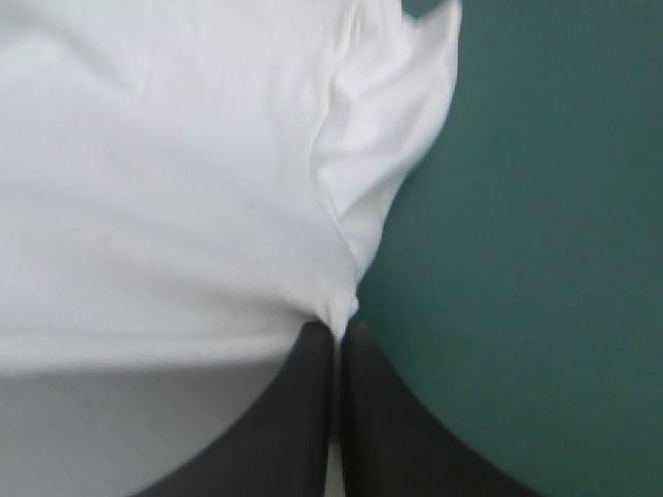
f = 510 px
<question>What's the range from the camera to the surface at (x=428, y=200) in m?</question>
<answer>0.313 m.</answer>
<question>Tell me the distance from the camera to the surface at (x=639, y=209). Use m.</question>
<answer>0.308 m.</answer>
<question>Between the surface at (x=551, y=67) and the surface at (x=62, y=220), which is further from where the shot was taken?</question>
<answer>The surface at (x=551, y=67).</answer>
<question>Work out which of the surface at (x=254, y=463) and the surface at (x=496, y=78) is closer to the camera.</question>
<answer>The surface at (x=254, y=463).</answer>
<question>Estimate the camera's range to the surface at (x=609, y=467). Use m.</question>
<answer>0.297 m.</answer>
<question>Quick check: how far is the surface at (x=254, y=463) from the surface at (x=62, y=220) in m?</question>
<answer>0.223 m.</answer>
